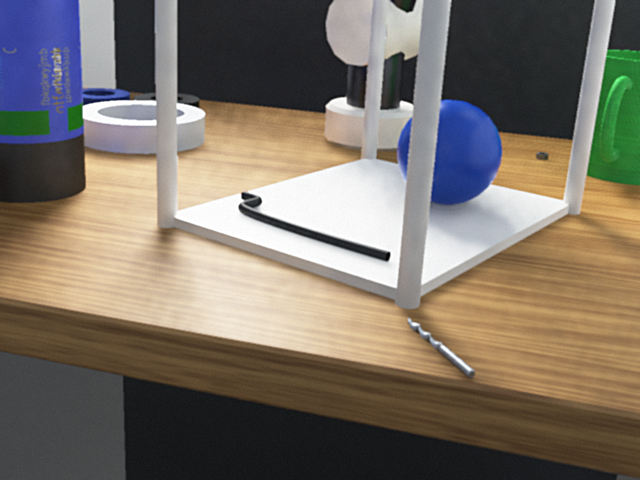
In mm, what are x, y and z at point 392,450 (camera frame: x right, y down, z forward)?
(108, 314, 1246)

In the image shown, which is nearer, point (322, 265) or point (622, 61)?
point (322, 265)

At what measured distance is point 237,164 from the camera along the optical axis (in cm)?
67.6

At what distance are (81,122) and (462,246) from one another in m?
0.271

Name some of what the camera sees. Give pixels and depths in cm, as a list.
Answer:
- ball [459,153]: 53.3 cm

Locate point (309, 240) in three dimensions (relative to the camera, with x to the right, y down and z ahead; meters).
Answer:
(-0.006, 0.000, 0.490)

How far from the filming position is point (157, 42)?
0.482 meters

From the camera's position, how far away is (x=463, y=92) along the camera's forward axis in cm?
105.7

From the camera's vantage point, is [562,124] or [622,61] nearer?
[622,61]

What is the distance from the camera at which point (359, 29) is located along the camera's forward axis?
720 mm

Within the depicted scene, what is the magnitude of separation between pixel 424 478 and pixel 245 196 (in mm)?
818

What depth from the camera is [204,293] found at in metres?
0.425

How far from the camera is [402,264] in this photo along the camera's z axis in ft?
1.361

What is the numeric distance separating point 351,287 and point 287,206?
124 mm

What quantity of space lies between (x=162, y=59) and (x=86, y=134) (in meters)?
0.241

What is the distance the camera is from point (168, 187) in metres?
0.509

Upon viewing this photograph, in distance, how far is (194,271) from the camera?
452 millimetres

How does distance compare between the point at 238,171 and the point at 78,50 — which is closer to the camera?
the point at 78,50
